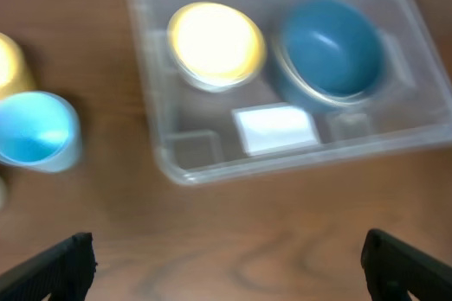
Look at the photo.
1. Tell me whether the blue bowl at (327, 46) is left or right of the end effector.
Right.
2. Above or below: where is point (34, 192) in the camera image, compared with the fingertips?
Above.
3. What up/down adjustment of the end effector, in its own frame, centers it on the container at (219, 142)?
Down: 10.3 cm.
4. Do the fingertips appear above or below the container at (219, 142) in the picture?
Below.
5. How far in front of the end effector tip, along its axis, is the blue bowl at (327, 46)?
41.5 cm.
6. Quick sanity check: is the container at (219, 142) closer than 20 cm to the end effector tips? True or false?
False.
